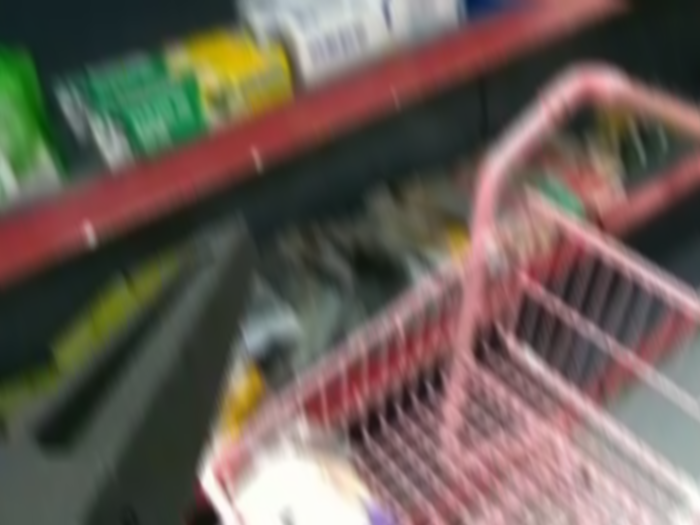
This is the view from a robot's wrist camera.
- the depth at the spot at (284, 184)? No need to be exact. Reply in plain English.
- It's about 112 cm away.
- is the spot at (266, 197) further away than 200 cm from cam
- No
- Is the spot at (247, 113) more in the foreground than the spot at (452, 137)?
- Yes
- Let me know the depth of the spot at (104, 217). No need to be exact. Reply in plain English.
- The spot at (104, 217) sits about 68 cm away.
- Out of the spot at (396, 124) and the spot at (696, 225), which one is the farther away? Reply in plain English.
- the spot at (696, 225)
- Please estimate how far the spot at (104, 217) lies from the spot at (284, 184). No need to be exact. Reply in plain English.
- Somewhere around 46 cm.
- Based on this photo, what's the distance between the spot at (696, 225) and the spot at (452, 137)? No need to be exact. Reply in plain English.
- It's about 70 cm.
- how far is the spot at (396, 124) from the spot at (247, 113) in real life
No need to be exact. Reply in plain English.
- Roughly 48 cm in a straight line.
